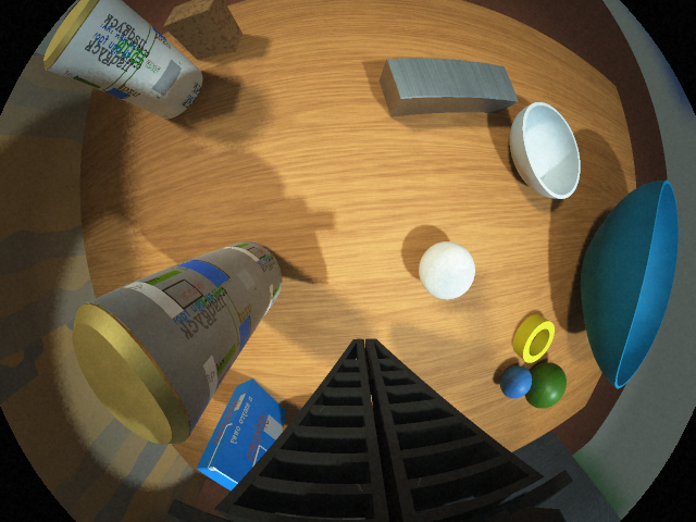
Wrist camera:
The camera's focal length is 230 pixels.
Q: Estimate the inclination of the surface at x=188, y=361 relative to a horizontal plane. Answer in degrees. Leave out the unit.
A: 90
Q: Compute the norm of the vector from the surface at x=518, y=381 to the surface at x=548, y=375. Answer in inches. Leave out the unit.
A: 1.9
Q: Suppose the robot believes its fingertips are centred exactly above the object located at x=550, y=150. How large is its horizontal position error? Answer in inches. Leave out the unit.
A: 8.1
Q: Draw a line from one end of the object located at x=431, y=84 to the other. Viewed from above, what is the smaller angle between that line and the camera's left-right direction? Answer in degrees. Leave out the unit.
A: 13
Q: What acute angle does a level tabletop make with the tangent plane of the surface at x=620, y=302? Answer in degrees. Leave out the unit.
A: 79
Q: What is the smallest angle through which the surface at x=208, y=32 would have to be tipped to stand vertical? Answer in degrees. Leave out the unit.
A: 0
